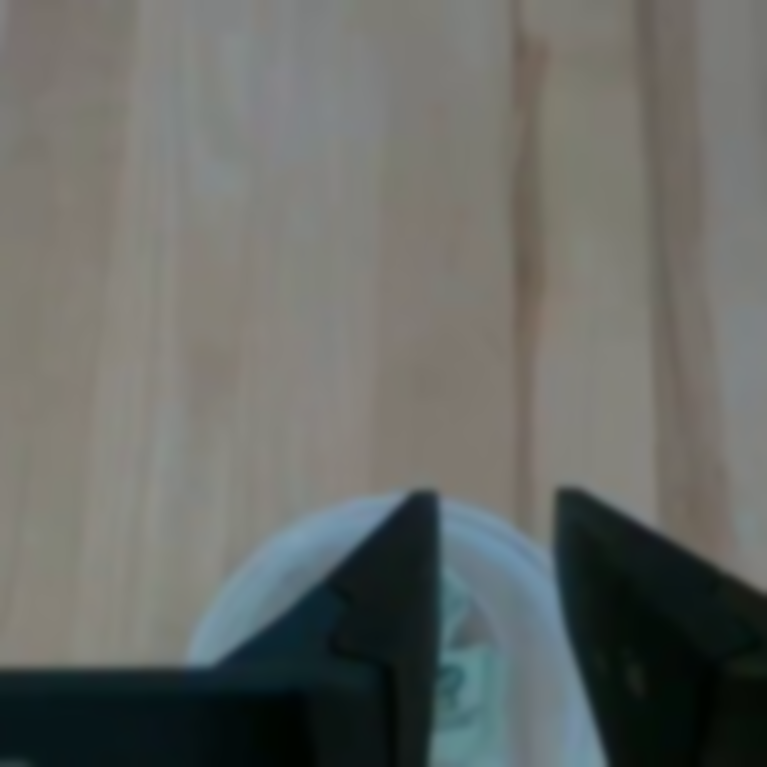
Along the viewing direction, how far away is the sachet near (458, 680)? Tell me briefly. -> 0.210 m or so.
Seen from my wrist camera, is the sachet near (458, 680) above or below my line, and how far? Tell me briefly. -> Target offset 0.099 m down.
